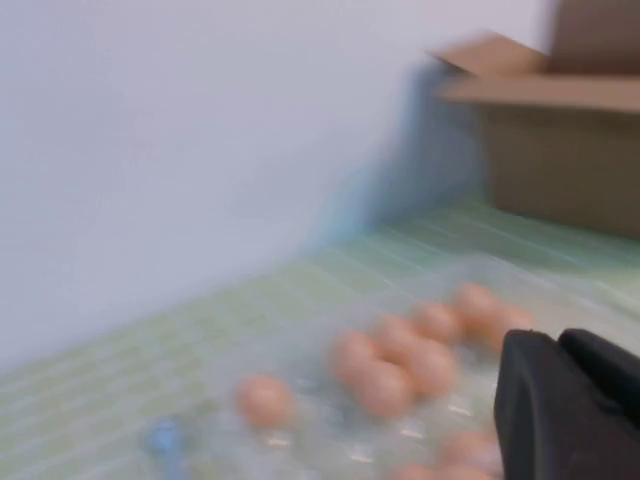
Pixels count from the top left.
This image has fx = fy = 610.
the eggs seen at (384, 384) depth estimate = 492 millimeters
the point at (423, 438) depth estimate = 473 millimeters
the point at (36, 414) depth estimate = 595 millimeters
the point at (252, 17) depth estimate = 692 millimeters
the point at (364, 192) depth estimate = 851 millimeters
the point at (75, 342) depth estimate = 720 millimeters
